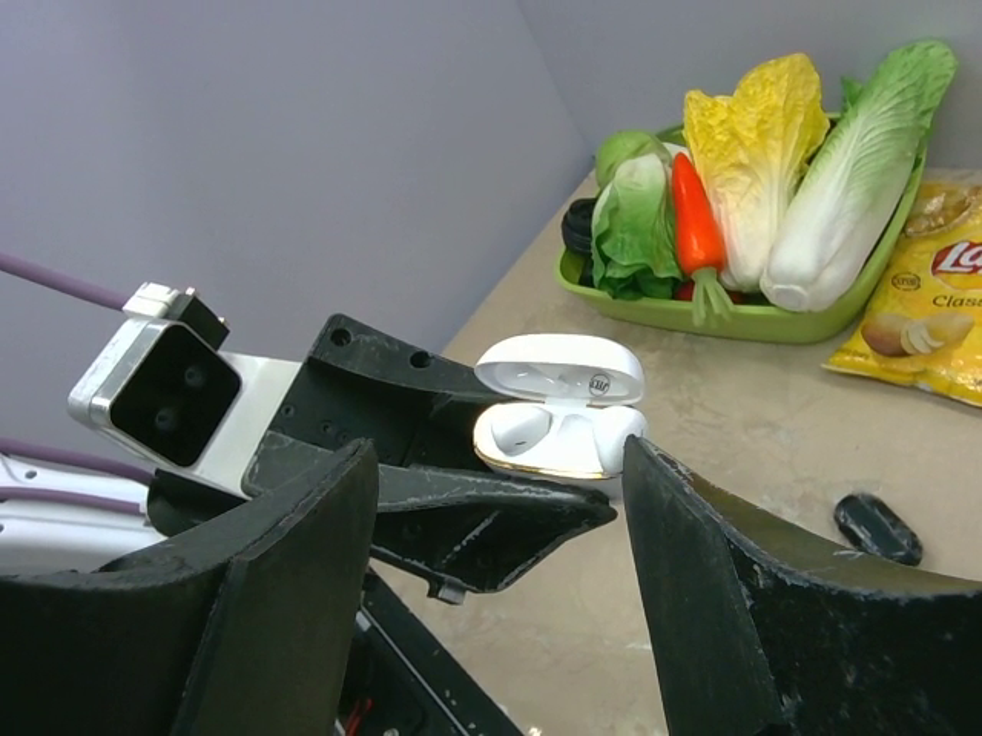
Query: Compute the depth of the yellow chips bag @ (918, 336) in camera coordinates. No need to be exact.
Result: I'd estimate 0.51 metres.
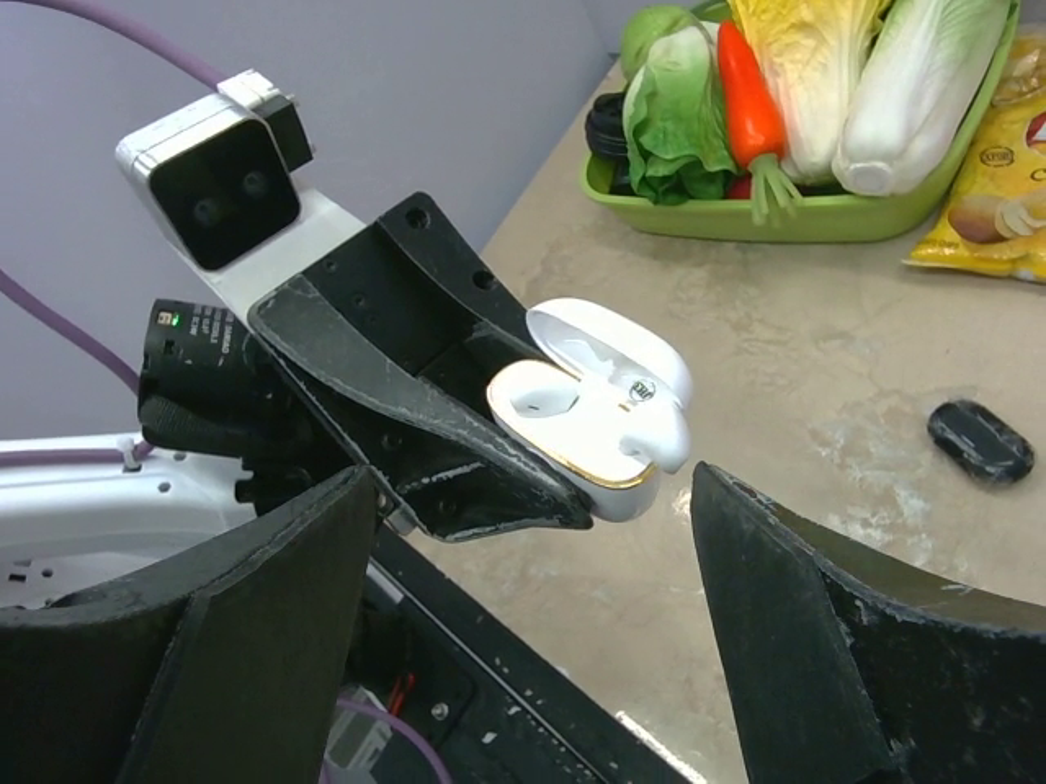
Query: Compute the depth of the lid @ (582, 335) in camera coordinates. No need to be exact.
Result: I'd estimate 0.17 metres.
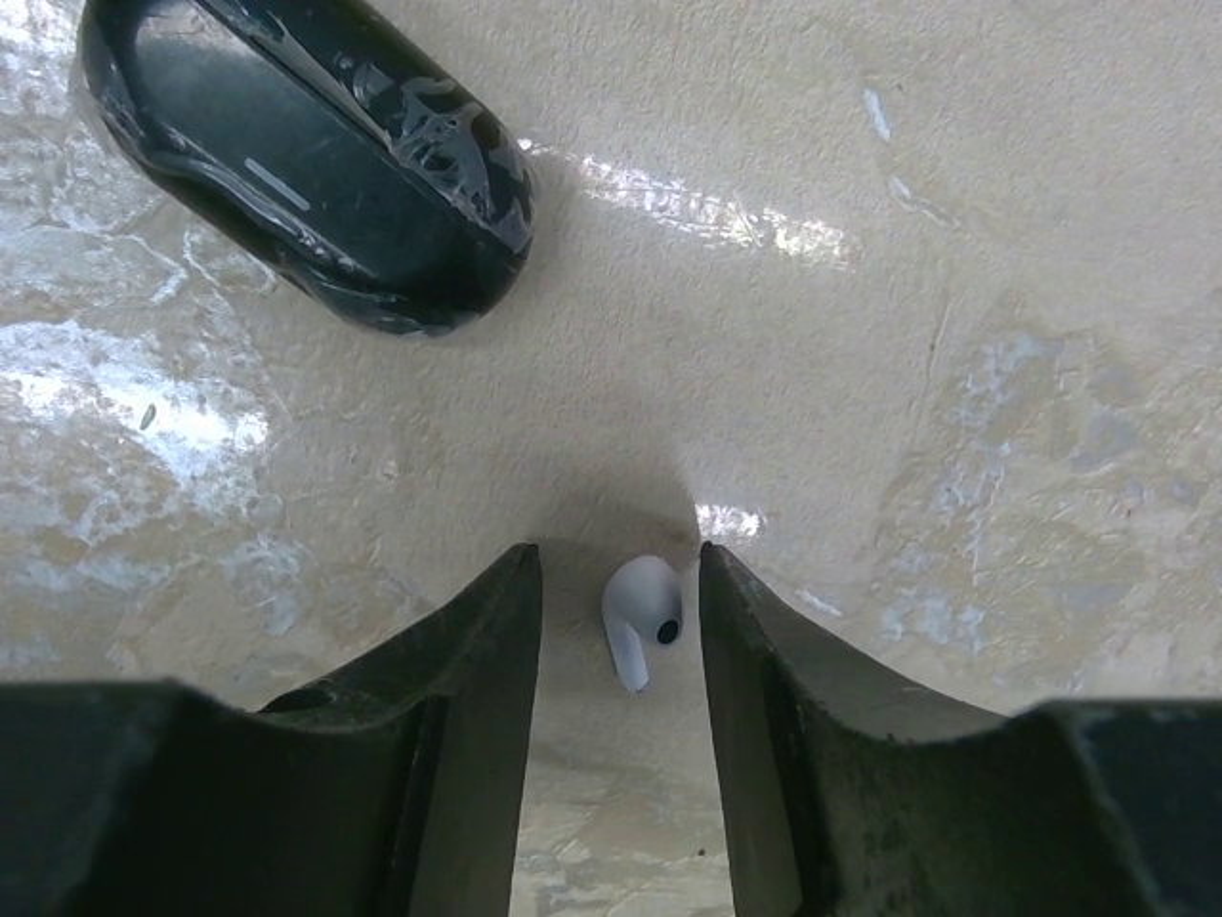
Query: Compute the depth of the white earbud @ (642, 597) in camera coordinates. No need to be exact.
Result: I'd estimate 0.15 metres.
